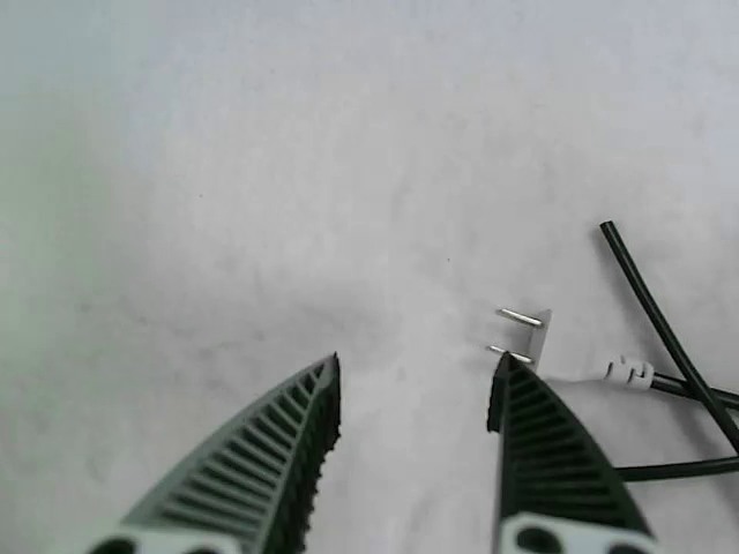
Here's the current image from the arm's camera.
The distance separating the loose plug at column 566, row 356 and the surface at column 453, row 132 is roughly 4 inches.
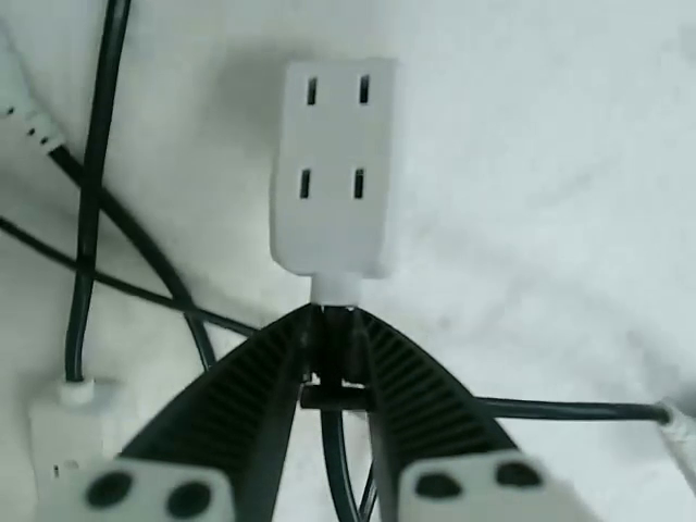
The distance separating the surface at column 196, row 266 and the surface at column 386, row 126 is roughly 3 inches.
